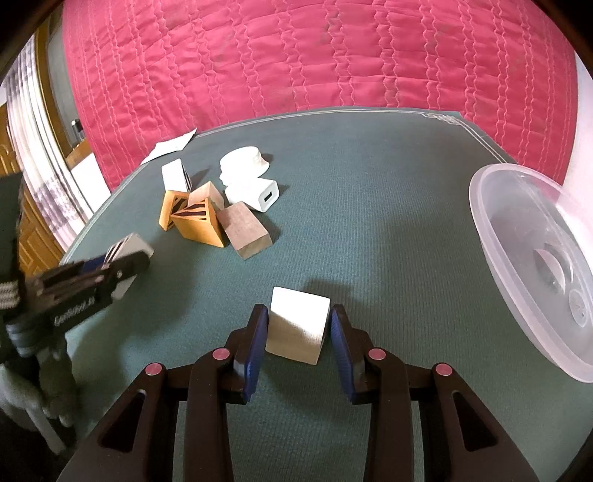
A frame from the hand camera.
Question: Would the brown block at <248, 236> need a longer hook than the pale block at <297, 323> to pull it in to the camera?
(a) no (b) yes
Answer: (b)

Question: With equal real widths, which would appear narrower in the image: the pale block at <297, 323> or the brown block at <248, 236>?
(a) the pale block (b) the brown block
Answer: (b)

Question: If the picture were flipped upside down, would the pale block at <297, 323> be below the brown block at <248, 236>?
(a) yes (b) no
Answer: (b)

